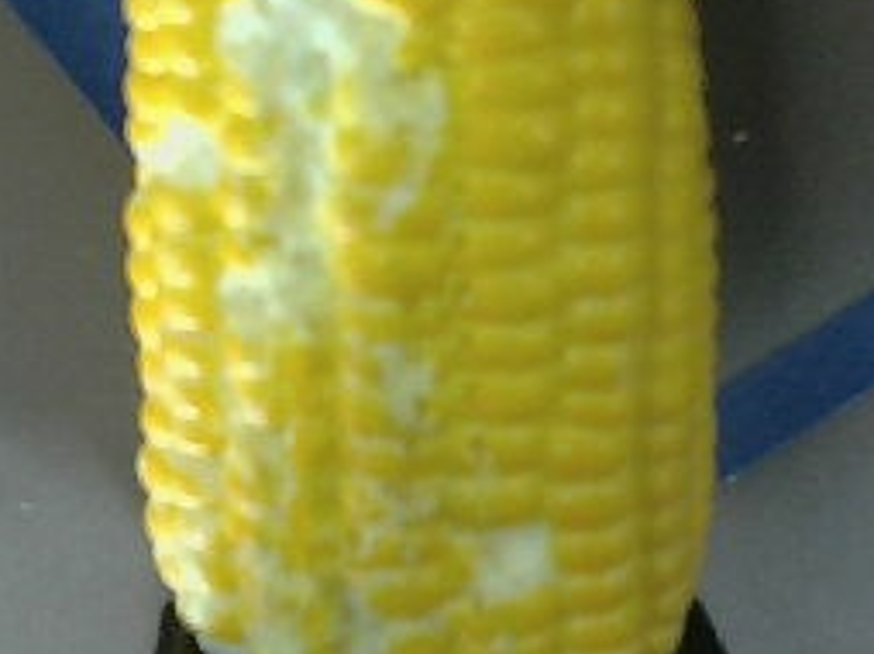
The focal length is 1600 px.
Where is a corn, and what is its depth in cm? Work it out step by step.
Position in the image: (421, 277)
Opposite edges: (131, 116), (698, 111)
Apparent size = sqrt((698 - 131)**2 + (116 - 111)**2) = 567 px
Real size ~ 4.4 cm
Distance = focal length * real size / apparent size = 1600 * 4.4 / 567 = 12.4 cm
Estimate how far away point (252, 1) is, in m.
0.12
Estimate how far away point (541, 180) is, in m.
0.12
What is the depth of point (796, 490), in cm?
17.5
